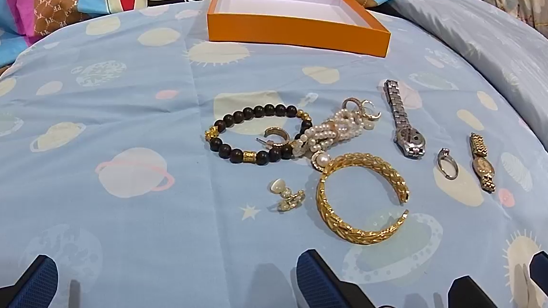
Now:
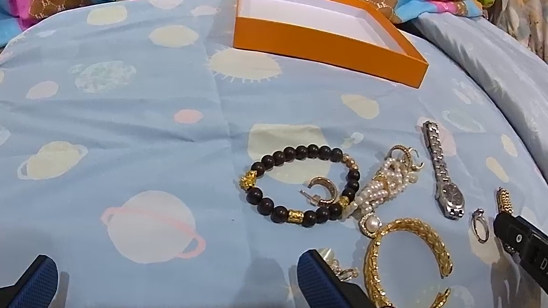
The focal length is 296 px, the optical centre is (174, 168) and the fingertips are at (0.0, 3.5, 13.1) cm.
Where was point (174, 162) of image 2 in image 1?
[153, 126]
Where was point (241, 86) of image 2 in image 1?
[213, 68]
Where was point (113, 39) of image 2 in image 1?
[107, 44]
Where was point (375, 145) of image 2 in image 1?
[332, 102]
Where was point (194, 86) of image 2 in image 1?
[173, 72]
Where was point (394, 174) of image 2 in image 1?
[346, 121]
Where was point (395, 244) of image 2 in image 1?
[347, 176]
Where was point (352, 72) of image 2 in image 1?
[318, 49]
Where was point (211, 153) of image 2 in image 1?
[183, 117]
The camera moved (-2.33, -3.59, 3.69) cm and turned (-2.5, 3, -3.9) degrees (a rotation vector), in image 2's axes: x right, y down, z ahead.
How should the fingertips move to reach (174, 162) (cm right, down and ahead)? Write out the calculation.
In image 1: (153, 126)
Lens distortion: small
Corrected for the turn = (153, 126) rotated by (2.5, -3, 3.9) degrees = (141, 111)
Parallax in y = 111 - 162 = -51 px
Pixels from centre = 111 - 168 = -57 px
Depth = (focal length * move down - pixels from centre * move ahead) / parallax = (296 * (-3.59) - (-57) * 3.69) / (-51) = (-1062.64 - (-210.33)) / (-51) = -852.31 / (-51) = 16.7 cm
Right of the camera = (x - centre x) * depth / focal length = (174 - 174) * 16.7 / 296 = 0.0 cm
Down from the camera = (y - centre y) * depth / focal length = (162 - 168) * 16.7 / 296 = -0.3 cm
From the fingertips = (right, down, depth) - fingertips = (0.0, -0.3, 16.7) - (0.0, 3.5, 13.1) = (0.0, -3.8, 3.6) cm
Would the fingertips close on that exact spot? no
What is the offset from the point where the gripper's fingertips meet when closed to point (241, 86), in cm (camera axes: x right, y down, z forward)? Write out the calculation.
In image 1: (213, 68)
Lens distortion: small
Corrected for the turn = (213, 68) rotated by (2.5, -3, 3.9) degrees = (205, 56)
Parallax in x = 205 - 241 = -36 px
Pixels from centre = 205 - 174 = 31 px
Depth = (focal length * move right - pixels from centre * move ahead) / parallax = (296 * (-2.33) - 31 * 3.69) / (-36) = (-689.68 - 114.39) / (-36) = -804.07 / (-36) = 22.3 cm
Right of the camera ≈ 5.3 cm
Down from the camera ≈ -6.5 cm
From the fingertips = (right, down, depth) - fingertips = (5.3, -6.5, 22.3) - (0.0, 3.5, 13.1) = (5.3, -10.0, 9.2) cm
Would the fingertips close on that exact spot? no
